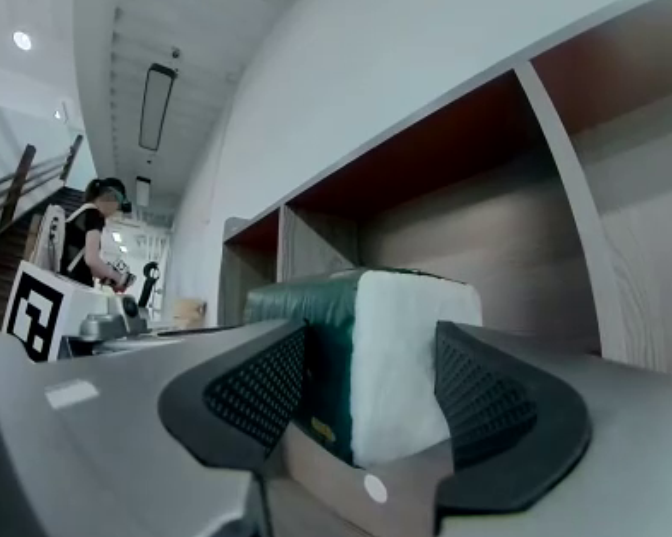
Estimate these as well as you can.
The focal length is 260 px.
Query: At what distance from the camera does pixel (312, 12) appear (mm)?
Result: 728 mm
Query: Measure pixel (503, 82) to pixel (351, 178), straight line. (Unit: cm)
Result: 17.9 cm
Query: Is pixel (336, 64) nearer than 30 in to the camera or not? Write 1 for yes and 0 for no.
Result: 1
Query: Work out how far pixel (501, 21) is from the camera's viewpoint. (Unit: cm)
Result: 19.8 cm
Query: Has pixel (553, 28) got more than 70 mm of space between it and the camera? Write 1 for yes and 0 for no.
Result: 1
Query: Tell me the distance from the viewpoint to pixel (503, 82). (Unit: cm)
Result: 11.8 cm
